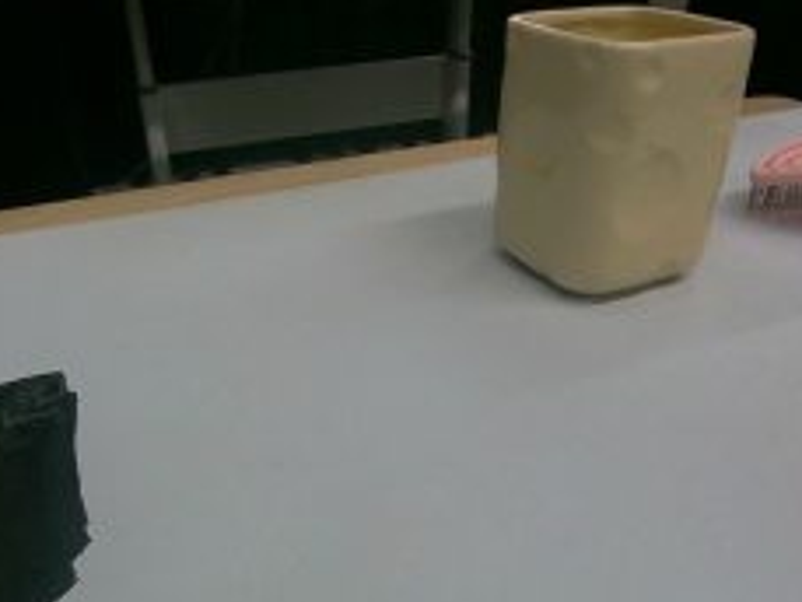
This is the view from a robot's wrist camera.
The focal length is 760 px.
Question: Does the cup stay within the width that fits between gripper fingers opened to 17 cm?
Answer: Yep.

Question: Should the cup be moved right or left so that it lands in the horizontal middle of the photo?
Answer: Left.

